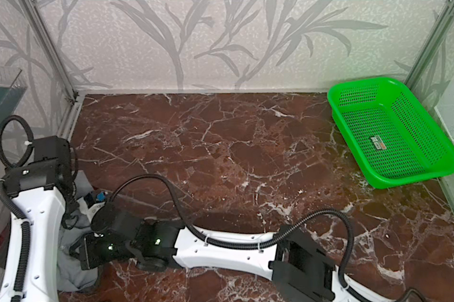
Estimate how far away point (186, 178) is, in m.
1.031
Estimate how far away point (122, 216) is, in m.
0.612
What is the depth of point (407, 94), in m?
1.128
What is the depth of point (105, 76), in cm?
124.0
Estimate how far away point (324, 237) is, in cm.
91.5
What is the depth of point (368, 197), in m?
0.988
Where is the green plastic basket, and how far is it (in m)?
(389, 138), 1.115 m
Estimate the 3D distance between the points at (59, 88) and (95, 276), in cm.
71.2
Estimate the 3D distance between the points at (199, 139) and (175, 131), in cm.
9.0
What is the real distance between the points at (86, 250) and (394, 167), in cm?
86.7
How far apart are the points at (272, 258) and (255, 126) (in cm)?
64.3
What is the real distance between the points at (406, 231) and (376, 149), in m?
0.261
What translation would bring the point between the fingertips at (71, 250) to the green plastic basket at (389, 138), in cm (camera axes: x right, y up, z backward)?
85.6, 23.0, -35.7
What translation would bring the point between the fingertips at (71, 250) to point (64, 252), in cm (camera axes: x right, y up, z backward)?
-0.8, 0.3, 1.5
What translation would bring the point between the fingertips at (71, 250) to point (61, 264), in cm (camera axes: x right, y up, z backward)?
-1.4, -2.2, 1.6
